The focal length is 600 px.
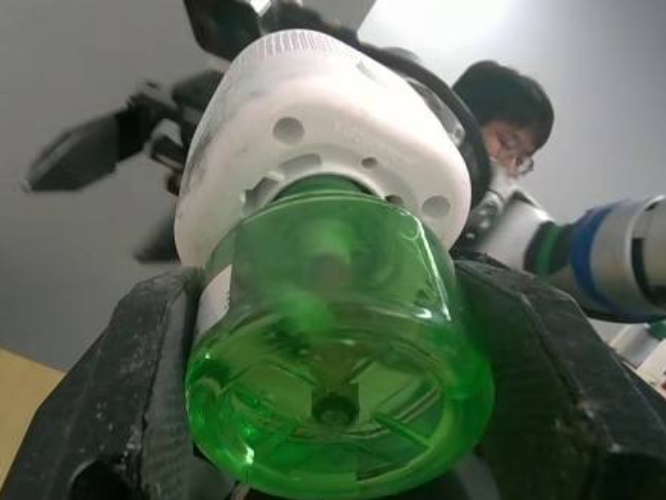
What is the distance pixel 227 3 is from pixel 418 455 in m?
0.169

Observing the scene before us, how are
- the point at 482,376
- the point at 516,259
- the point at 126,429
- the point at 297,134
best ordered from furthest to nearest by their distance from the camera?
the point at 516,259, the point at 297,134, the point at 482,376, the point at 126,429

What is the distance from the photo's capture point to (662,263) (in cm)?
29.8

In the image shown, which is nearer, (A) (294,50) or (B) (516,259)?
(A) (294,50)

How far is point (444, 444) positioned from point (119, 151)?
7.60 inches

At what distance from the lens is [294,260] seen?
83 mm

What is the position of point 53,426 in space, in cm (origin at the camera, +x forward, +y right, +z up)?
(6.1, -2.9, -1.8)

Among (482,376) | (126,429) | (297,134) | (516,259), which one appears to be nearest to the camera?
(126,429)

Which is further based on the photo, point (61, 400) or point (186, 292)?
point (186, 292)

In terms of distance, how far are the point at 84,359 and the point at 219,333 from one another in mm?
17

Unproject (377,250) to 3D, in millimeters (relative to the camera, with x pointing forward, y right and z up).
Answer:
(86, 6, 0)

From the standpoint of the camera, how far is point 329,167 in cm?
10.5

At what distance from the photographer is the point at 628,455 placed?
2.37 inches

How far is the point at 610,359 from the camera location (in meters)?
0.070

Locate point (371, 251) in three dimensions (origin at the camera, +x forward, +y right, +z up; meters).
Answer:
(0.085, 0.005, 0.000)

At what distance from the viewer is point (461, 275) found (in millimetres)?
93

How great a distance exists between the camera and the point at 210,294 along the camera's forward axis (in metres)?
0.087

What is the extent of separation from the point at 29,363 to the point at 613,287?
45.5 cm

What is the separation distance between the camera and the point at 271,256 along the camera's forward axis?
0.280 feet

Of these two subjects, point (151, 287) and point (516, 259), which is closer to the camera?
point (151, 287)

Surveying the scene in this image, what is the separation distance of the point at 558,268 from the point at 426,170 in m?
0.261

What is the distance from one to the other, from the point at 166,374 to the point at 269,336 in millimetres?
13

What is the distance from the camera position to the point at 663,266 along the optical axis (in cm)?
29.8
